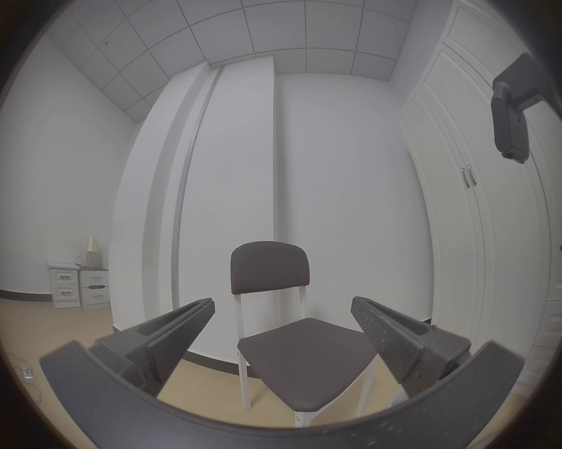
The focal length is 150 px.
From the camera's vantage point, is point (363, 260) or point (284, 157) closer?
point (363, 260)

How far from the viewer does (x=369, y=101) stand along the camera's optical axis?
125.3 centimetres

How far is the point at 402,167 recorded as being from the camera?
3.514ft

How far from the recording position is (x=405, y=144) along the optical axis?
3.635 ft

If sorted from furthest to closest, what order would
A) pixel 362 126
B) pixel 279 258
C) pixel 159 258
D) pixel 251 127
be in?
pixel 362 126 > pixel 251 127 > pixel 159 258 > pixel 279 258

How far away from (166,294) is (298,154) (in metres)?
1.421

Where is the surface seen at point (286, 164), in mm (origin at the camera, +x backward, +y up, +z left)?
(-1176, 491, -47)

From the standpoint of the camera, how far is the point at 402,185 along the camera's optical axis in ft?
3.418

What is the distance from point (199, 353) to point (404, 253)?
1.588m

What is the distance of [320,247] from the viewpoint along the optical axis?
1.026 meters

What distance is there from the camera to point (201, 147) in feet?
3.195

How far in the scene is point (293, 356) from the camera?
35.4cm

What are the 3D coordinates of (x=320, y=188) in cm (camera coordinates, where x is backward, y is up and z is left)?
(-110.6, 27.3, -29.7)

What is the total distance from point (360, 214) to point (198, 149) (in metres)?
1.289

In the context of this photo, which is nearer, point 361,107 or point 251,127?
point 251,127

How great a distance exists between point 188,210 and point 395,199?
153.1 centimetres

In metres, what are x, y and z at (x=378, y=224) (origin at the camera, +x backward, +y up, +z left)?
(-1.009, -0.001, -0.730)

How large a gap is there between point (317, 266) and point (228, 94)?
1656 millimetres

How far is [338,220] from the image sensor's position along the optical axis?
1048mm

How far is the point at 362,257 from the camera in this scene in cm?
98.0

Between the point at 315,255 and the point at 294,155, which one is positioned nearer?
the point at 315,255

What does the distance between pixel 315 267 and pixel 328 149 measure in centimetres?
95.3

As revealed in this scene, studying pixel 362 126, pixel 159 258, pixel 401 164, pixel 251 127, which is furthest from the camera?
pixel 362 126
